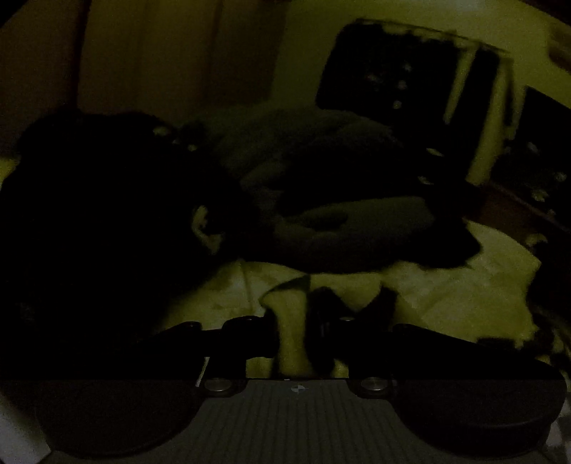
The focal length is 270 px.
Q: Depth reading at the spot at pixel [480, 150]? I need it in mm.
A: 1171mm.
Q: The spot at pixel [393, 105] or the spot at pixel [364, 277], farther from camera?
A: The spot at pixel [393, 105].
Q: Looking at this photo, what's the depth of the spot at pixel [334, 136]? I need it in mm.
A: 389mm.
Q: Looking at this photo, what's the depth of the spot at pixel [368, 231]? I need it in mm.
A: 370mm.
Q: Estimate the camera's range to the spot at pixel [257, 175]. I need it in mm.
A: 363mm.
